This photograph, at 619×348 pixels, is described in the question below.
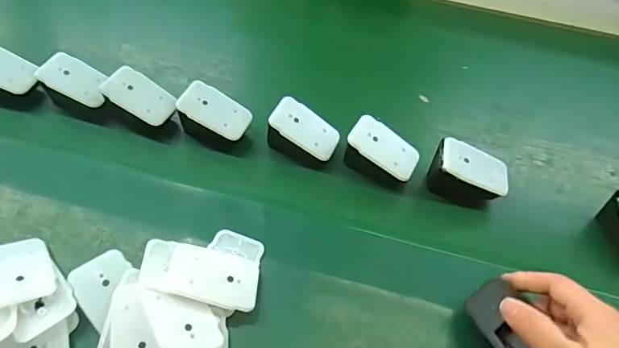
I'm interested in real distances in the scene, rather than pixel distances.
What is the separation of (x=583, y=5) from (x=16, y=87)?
695 millimetres

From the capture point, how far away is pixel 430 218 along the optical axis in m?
0.463

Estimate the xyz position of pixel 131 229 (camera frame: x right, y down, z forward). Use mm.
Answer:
(-151, 48, 403)

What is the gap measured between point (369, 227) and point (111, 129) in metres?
0.272

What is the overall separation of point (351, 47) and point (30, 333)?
24.13 inches

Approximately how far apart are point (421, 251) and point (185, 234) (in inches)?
8.60

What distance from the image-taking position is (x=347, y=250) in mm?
447

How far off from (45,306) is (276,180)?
8.48 inches

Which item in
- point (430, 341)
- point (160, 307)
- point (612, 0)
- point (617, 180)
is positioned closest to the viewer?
point (160, 307)

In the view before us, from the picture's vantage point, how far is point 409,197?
470 mm

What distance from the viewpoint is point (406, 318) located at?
380 mm

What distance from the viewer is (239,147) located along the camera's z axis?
47.6cm

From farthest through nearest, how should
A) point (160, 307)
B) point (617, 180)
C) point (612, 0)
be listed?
1. point (612, 0)
2. point (617, 180)
3. point (160, 307)

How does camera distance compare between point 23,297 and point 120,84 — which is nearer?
point 23,297

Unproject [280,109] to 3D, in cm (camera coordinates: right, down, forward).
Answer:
(-2.8, -6.1, 45.2)

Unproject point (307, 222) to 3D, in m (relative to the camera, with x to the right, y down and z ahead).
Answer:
(-0.002, 0.045, 0.440)

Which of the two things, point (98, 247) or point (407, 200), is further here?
point (407, 200)

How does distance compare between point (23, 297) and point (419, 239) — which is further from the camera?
point (419, 239)

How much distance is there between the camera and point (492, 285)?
0.367 meters

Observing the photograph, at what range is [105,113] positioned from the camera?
1.592ft

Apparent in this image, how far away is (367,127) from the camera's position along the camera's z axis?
0.446m

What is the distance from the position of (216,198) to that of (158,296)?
104mm

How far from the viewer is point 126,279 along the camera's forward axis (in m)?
0.364
